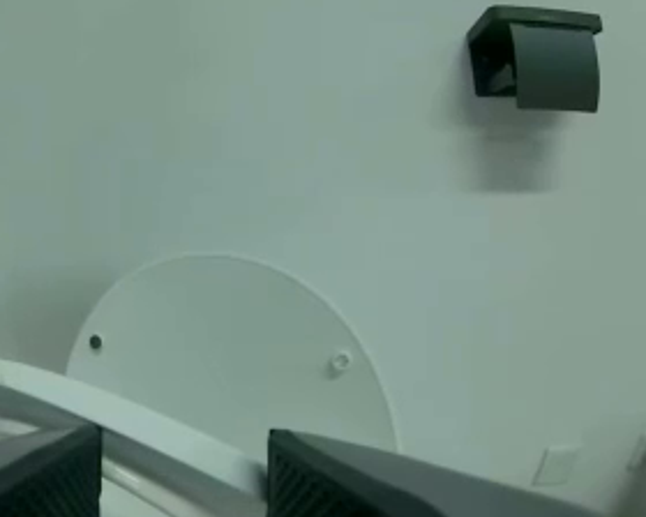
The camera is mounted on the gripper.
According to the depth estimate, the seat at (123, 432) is nine centimetres from the camera.
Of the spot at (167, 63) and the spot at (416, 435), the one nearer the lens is the spot at (167, 63).
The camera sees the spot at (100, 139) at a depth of fifty-five centimetres.
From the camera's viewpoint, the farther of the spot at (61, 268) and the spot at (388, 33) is the spot at (61, 268).
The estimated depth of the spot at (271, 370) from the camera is thirty-one centimetres.
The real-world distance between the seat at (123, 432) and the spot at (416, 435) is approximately sixty-six centimetres.
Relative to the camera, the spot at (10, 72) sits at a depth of fifty-one centimetres.
